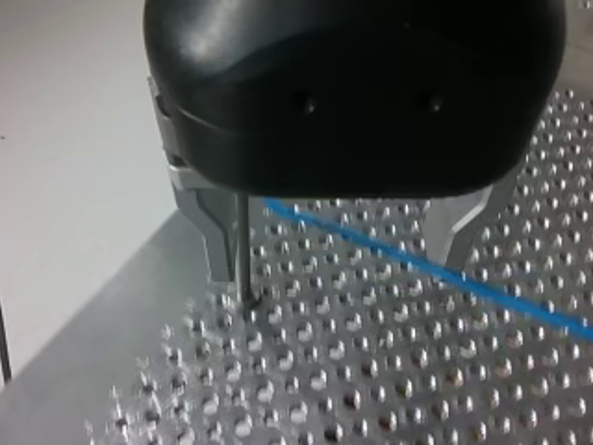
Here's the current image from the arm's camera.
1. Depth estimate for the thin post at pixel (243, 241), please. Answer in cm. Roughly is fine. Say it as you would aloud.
twenty-eight centimetres
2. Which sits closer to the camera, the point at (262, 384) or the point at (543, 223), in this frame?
the point at (262, 384)
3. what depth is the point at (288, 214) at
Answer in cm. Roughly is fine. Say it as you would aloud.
thirty-six centimetres
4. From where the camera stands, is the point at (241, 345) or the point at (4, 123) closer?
the point at (241, 345)
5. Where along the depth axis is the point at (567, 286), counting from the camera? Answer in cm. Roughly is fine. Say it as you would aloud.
thirty-four centimetres
